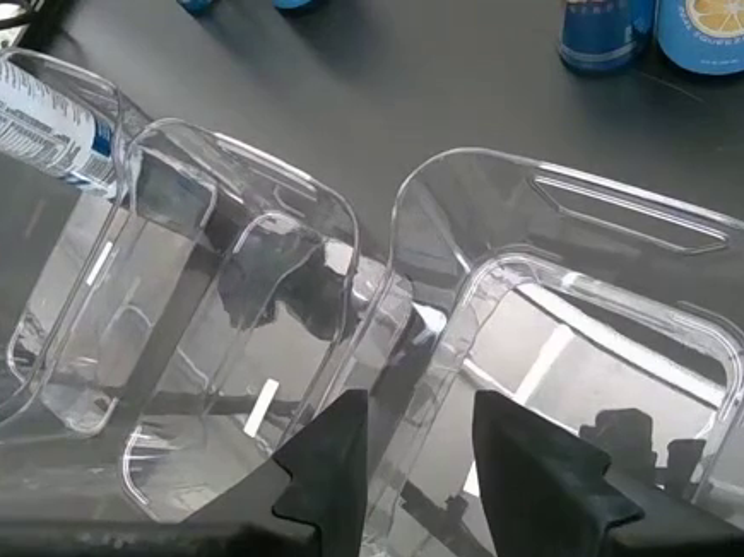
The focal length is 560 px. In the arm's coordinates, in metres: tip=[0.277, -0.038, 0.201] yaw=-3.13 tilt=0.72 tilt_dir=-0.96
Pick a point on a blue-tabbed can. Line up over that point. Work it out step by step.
Blue-tabbed can: at (609, 50)
Where the gripper would land: (565, 424)
Error right in the image ~ 0.040 m
Error up in the image ~ 0.199 m
Image right, in the arm's axes = (cos(yaw), sin(yaw)) = (cos(-3.13), sin(-3.13)) = (-1.000, -0.012)
Image up, in the arm's axes = (-sin(yaw), cos(yaw)) = (0.012, -1.000)
Move = error right * image right + error up * image up = 0.040 * (-1.000, -0.012) + 0.199 * (0.012, -1.000) = (-0.038, -0.199) m
New position = tip + move = (0.277, -0.038) + (-0.038, -0.199) = (0.239, -0.237) m
Distance to move = sqrt((-0.038)**2 + (-0.199)**2) = 0.203 m
Lined up to begin with (within 0.02 m)? 0.203 >= 0.02, so no
